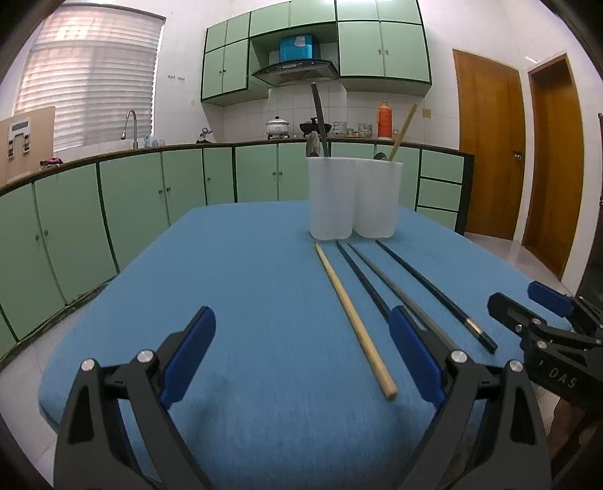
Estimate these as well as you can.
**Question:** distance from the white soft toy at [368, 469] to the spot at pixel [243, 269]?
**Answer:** I can't find the white soft toy in this picture.

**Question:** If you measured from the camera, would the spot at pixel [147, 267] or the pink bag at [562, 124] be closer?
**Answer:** I don't see any pink bag in this image.

